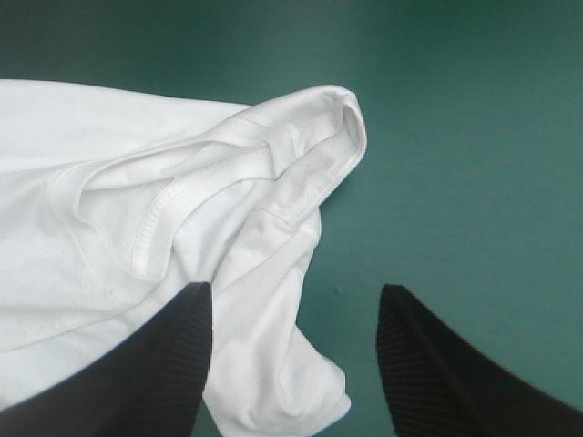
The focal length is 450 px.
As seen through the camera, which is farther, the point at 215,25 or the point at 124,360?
the point at 215,25

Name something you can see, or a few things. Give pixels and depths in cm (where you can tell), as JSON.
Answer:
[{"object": "stitched hem band", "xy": [164, 205]}, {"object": "T-shirt", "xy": [138, 210], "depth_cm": 33.7}]

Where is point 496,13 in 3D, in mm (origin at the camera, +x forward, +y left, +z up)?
(372, -168, 151)

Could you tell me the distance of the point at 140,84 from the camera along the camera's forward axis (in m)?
0.358

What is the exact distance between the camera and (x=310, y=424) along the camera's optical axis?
30.5 centimetres

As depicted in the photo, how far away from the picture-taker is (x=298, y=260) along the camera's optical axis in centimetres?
32.6

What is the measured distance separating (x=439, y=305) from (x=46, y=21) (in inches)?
14.99

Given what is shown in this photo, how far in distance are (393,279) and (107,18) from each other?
1.010 ft

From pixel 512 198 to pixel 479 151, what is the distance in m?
0.042

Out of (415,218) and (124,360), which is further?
(415,218)

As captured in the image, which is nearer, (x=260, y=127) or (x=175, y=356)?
(x=175, y=356)

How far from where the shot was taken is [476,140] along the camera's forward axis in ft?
1.148

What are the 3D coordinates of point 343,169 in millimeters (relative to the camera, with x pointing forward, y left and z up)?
(324, -38, 20)

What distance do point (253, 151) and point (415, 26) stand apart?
16.9 cm

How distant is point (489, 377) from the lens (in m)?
0.077

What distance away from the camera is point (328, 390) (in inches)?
12.07

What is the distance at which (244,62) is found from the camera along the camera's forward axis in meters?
0.362

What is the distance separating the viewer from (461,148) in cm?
34.9
